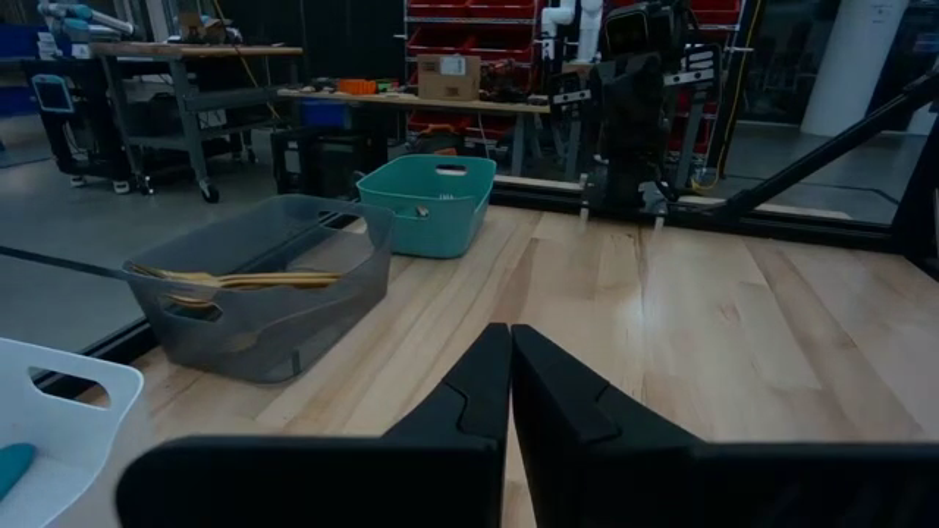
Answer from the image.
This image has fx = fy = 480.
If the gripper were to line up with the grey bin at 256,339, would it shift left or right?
Pretty sure it's left.

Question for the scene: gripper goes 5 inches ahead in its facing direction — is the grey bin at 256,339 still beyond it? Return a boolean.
True

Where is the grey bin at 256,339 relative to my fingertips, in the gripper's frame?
The gripper should go 6.2 inches left, 3.9 inches down and 7.4 inches forward.

